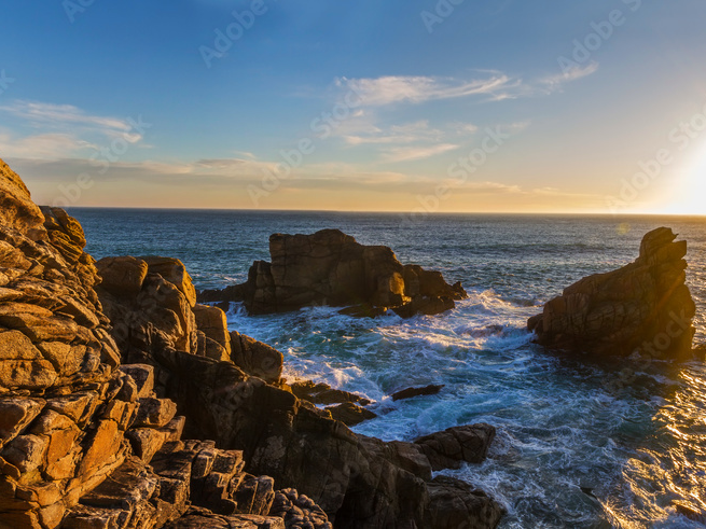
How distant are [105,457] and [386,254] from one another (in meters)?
40.8

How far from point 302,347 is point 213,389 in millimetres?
21908

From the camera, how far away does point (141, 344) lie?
16.7 meters

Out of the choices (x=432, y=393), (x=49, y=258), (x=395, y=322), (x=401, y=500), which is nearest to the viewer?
(x=49, y=258)

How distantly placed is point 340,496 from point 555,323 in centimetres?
2783

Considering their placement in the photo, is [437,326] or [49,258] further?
[437,326]

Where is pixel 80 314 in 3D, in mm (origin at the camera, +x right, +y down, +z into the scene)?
(-6536, 1194, 12395)

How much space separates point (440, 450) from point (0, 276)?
16.9 meters

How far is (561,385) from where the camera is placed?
3071 centimetres

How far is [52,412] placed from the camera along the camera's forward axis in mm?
10053

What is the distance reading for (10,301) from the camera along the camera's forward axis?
10.8 m

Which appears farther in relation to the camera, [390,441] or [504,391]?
[504,391]

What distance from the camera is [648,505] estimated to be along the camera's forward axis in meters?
18.5

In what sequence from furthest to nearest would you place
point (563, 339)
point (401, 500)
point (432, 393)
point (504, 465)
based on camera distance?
1. point (563, 339)
2. point (432, 393)
3. point (504, 465)
4. point (401, 500)

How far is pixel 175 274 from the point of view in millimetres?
21697

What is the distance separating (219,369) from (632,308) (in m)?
31.5

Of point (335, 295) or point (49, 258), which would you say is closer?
point (49, 258)

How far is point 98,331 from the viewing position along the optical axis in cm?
1270

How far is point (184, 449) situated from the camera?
42.7 feet

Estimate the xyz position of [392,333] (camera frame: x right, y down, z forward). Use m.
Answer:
(3.34, 5.70, 41.53)

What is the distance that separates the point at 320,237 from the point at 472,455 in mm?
34110

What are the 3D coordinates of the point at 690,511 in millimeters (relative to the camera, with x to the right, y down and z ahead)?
(12331, 9014, 17957)

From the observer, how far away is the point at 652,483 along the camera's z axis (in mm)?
19920
